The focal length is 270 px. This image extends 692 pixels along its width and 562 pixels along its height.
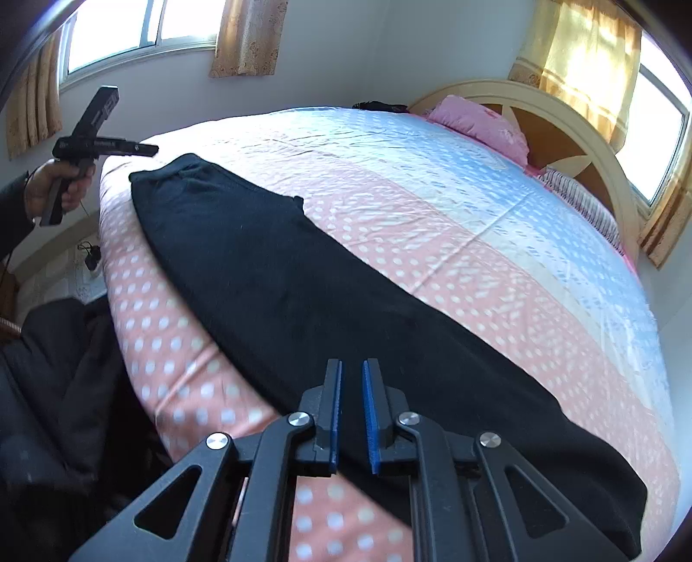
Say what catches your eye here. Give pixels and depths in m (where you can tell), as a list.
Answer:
- pink pillow (480, 121): 1.042 m
- pants (303, 303): 0.219 m
- headboard (575, 121)

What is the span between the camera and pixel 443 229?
0.37 m

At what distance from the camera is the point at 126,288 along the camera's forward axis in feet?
0.65

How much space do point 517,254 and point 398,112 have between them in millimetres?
1645

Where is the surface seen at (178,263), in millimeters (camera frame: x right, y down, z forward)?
(-167, -33, 220)

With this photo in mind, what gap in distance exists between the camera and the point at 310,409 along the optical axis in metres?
0.09

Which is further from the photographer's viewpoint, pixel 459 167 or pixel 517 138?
pixel 517 138

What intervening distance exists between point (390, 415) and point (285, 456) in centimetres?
3.8

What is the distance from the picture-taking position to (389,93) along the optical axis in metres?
1.66

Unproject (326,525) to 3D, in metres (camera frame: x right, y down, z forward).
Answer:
(-0.014, 0.144, 0.121)

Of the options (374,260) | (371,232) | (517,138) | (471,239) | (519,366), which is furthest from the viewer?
(517,138)

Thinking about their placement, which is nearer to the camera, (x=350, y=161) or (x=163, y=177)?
(x=163, y=177)

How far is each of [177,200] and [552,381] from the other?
0.50 metres

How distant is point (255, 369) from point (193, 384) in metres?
0.05

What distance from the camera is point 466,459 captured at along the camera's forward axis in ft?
0.21

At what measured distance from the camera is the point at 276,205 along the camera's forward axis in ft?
0.97

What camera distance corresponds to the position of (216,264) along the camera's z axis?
22.9 cm

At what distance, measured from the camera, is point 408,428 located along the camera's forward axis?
0.245 feet
